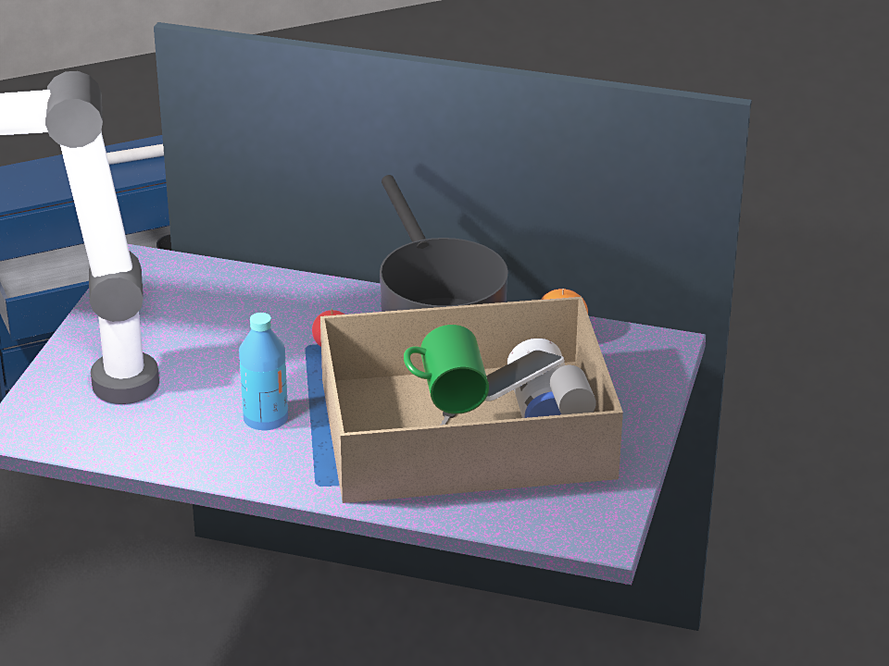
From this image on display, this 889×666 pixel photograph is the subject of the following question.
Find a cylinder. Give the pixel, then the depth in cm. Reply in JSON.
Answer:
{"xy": [572, 390], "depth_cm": 296.2}

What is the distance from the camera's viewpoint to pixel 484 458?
9.722 feet

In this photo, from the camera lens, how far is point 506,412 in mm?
3148

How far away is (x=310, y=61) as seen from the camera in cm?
350.9

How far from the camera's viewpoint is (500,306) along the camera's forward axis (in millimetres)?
3179

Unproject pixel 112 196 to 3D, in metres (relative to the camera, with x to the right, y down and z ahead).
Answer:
(-0.476, -0.196, 3.001)

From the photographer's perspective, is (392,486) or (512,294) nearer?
(392,486)

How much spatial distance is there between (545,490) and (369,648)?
3.390 ft

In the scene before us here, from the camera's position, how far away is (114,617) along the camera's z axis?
13.091 ft

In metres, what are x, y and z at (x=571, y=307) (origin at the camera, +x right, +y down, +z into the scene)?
(0.194, -0.039, 3.199)

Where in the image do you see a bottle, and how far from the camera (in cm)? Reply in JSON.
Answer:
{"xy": [263, 376], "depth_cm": 305.7}

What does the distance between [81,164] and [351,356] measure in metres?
0.521

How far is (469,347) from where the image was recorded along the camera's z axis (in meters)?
3.008

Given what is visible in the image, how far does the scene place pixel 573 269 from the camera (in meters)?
3.594

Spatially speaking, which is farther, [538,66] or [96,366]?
[538,66]

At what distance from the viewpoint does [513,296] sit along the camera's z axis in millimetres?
3659

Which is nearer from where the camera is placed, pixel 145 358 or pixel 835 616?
pixel 145 358

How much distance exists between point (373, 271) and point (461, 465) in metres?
0.817

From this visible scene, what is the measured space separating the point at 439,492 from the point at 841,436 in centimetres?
171.5
